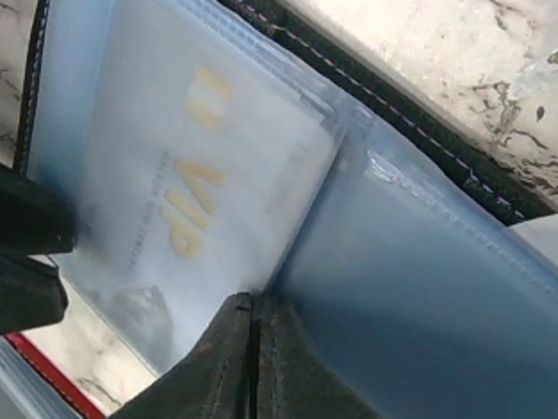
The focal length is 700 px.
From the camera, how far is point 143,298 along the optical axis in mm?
172

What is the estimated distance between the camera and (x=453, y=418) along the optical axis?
12.7cm

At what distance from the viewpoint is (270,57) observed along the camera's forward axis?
0.415 feet

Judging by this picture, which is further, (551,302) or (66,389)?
(66,389)

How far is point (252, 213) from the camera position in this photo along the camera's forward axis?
139 millimetres

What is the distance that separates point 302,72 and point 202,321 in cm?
6.5

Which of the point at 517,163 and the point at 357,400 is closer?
the point at 357,400

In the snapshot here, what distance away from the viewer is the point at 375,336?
13.3 centimetres

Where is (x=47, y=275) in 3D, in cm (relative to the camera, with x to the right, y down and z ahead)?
(-5.2, 1.5, 15.6)

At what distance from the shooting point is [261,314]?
0.436 feet

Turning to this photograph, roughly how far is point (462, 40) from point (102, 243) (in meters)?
0.103

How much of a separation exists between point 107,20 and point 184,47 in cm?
2.1

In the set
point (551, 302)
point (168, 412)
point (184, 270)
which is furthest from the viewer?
point (184, 270)

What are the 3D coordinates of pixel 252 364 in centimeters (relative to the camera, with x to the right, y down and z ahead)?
(-0.4, 2.5, 11.1)

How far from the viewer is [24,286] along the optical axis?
5.94 inches

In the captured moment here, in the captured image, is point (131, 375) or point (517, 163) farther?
point (131, 375)

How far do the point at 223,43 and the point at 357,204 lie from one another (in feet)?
0.127

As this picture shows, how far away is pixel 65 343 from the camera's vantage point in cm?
21.4

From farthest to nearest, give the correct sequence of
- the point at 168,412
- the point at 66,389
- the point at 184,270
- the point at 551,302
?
the point at 66,389 > the point at 184,270 > the point at 551,302 > the point at 168,412

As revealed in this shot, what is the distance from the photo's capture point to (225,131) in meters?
0.137

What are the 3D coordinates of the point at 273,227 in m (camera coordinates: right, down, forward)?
(-0.001, 0.003, 0.137)

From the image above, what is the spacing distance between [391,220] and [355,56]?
0.030m

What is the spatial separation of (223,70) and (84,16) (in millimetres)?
38
